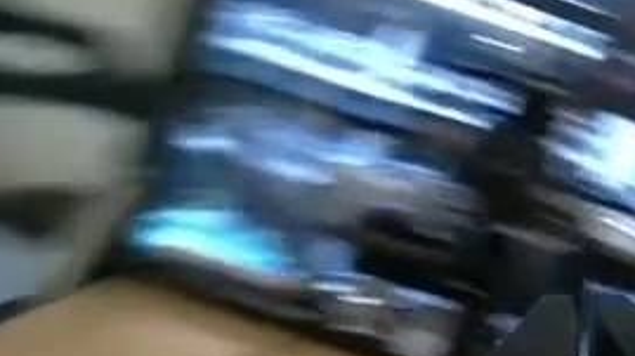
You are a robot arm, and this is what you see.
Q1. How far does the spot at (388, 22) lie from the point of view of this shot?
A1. About 83.7 inches.

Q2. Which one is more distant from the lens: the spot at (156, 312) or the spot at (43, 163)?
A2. The spot at (43, 163).

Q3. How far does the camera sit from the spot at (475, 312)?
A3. About 30.0 inches.

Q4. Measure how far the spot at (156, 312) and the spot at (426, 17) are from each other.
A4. About 60.3 inches.

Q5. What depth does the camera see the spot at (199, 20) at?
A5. About 33.8 inches.

